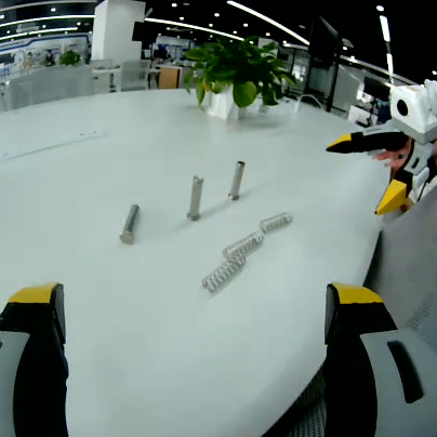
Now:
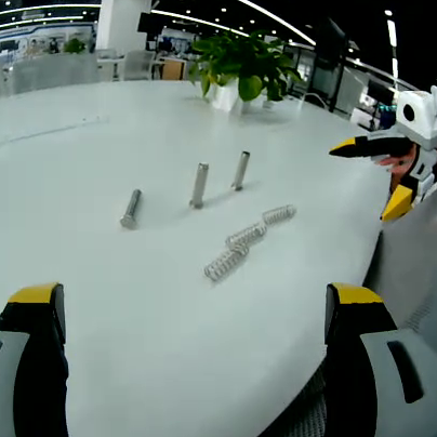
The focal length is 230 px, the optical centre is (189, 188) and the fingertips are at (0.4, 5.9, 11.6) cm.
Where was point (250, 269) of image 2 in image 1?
[248, 279]
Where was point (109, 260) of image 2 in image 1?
[108, 275]
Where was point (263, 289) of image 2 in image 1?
[261, 298]
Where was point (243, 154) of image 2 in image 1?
[239, 163]
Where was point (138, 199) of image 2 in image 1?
[136, 214]
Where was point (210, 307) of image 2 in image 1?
[208, 319]
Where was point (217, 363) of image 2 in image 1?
[216, 374]
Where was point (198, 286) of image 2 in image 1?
[196, 298]
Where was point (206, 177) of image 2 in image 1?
[201, 190]
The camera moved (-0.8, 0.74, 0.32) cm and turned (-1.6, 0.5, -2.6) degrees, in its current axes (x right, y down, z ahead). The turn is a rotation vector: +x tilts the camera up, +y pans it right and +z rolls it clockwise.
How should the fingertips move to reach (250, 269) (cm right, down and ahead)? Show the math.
Match in image 1: (248, 279)
Lens distortion: too large to triangulate
Depth by eye ≈ 21.8 cm
Right of the camera ≈ 6.2 cm
Down from the camera ≈ 8.3 cm
Offset = (right, down, depth) - fingertips = (6.2, 8.3, 21.8) - (0.4, 5.9, 11.6) = (5.8, 2.4, 10.2) cm
Would the fingertips close on that exact spot? no
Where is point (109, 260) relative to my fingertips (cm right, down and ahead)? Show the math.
Match in image 1: (108, 275)
Lens distortion: too large to triangulate
Depth by eye ≈ 20.5 cm
Right of the camera ≈ -7.7 cm
Down from the camera ≈ 6.9 cm
Offset = (right, down, depth) - fingertips = (-7.7, 6.9, 20.5) - (0.4, 5.9, 11.6) = (-8.1, 1.0, 8.9) cm
Would the fingertips close on that exact spot? no
